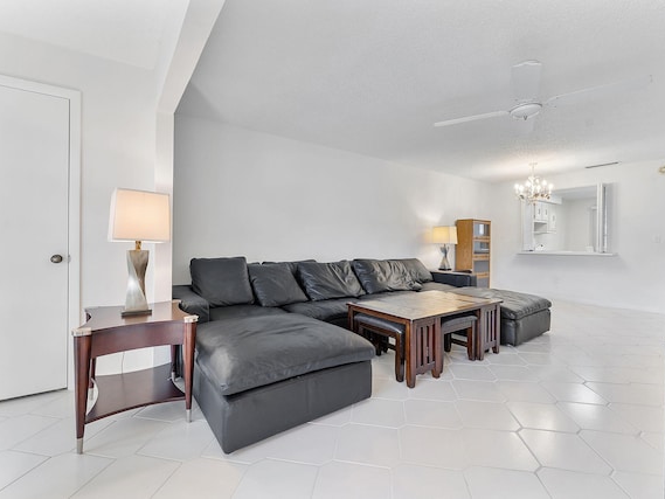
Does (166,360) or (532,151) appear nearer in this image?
(166,360)

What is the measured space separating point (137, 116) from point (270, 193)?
1599mm

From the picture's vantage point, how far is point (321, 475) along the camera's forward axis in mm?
1444

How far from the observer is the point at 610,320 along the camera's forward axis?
436 cm

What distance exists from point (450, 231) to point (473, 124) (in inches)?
90.0

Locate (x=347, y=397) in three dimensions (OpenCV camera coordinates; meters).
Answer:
(0.09, 0.91, 2.01)

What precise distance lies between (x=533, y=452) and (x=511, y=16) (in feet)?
7.40

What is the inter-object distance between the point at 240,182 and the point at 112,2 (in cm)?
190

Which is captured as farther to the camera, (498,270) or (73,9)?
(498,270)

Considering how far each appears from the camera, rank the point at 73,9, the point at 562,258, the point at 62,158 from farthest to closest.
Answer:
the point at 562,258 > the point at 62,158 > the point at 73,9

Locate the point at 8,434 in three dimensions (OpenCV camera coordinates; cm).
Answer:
(-173, 98, 168)

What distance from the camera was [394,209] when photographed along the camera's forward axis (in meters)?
5.07

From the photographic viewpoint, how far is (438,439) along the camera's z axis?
1725 mm

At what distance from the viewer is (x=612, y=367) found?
2.73 m

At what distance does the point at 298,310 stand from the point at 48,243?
1.92m

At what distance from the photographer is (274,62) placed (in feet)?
7.30

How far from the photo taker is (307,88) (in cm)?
259

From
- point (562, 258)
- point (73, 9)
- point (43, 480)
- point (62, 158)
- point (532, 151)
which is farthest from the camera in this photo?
point (562, 258)

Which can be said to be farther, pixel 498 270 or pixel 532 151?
pixel 498 270

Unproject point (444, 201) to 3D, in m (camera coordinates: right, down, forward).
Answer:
(1.98, -0.85, 5.84)

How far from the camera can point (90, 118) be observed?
2.24 meters

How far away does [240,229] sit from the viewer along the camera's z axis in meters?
3.55

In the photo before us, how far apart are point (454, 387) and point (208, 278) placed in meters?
2.20
